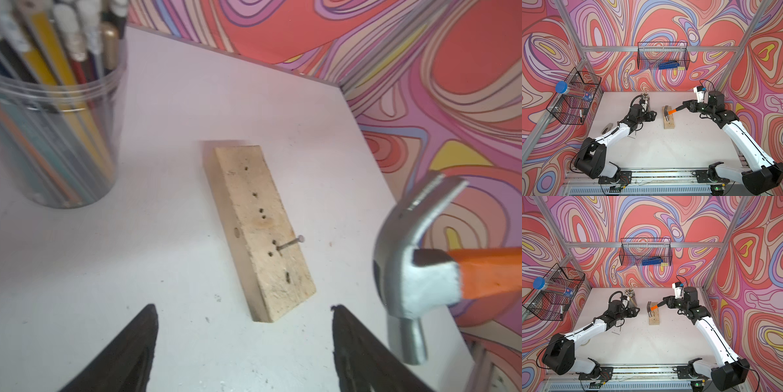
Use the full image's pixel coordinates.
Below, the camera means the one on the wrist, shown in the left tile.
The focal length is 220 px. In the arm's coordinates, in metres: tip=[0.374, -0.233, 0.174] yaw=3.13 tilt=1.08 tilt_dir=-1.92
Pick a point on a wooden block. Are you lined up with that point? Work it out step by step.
Wooden block: pixel (261, 231)
Going straight down, the gripper lands at: (157, 321)
Error right in the picture ≈ 0.098 m
Error up in the picture ≈ 0.092 m
Picture right, in the arm's axes = (cos(yaw), sin(yaw)) = (cos(3.13), sin(3.13)) = (-1.000, 0.012)
Picture up, in the arm's axes = (-sin(yaw), cos(yaw)) = (-0.012, -1.000)
Move = error right × picture right + error up × picture up = 0.098 × (-1.000, 0.012) + 0.092 × (-0.012, -1.000) = (-0.099, -0.091) m
New position = tip + move = (0.374, -0.233) + (-0.099, -0.091) = (0.275, -0.324) m
Length of the move = √((-0.099)² + (-0.091)²) = 0.134 m
Lined up (within 0.02 m)? 0.134 ≥ 0.02, so no
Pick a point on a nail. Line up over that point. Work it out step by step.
Nail: pixel (290, 244)
Going straight down, the gripper lands at: (157, 321)
Error right in the picture ≈ 0.142 m
Error up in the picture ≈ 0.084 m
Picture right, in the arm's axes = (cos(yaw), sin(yaw)) = (cos(3.13), sin(3.13)) = (-1.000, 0.012)
Picture up, in the arm's axes = (-sin(yaw), cos(yaw)) = (-0.012, -1.000)
Move = error right × picture right + error up × picture up = 0.142 × (-1.000, 0.012) + 0.084 × (-0.012, -1.000) = (-0.143, -0.082) m
New position = tip + move = (0.374, -0.233) + (-0.143, -0.082) = (0.231, -0.315) m
Length of the move = √((-0.143)² + (-0.082)²) = 0.165 m
Lined up before moving (within 0.02 m)? 0.165 ≥ 0.02, so no
